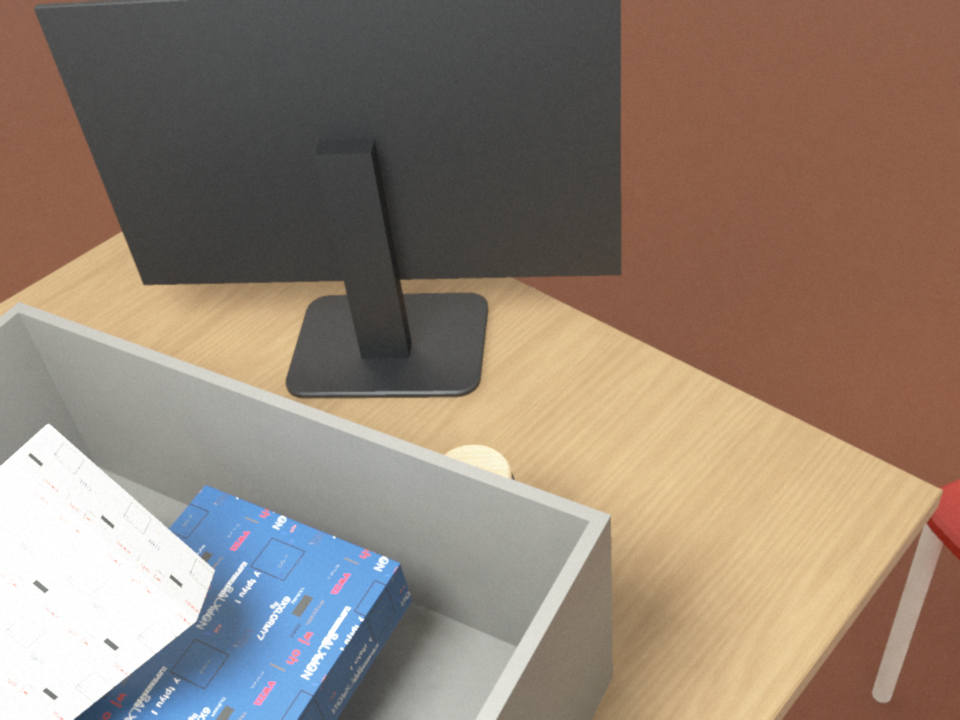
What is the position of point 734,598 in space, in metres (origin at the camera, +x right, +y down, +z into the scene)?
(0.226, 0.212, 0.954)

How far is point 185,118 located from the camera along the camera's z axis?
1042 mm

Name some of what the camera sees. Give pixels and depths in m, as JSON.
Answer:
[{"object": "monitor", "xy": [356, 160], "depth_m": 1.029}]

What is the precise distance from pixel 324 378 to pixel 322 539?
0.349 metres

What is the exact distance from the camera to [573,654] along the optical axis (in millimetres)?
774

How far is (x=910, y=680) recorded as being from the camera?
167.1 cm

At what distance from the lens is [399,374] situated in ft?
3.900

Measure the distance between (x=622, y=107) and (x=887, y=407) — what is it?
1258mm

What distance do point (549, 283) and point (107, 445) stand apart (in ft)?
4.881

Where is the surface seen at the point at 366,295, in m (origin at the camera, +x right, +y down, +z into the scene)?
(-0.121, -0.069, 1.147)

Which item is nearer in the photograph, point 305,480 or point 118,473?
point 305,480

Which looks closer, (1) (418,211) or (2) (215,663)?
(2) (215,663)

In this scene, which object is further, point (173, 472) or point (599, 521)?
point (173, 472)

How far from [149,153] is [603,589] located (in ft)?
2.069

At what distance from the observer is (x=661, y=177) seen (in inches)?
106.90

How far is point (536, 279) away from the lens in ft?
8.092

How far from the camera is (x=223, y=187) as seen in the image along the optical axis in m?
1.096

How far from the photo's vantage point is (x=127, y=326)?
1.309 metres
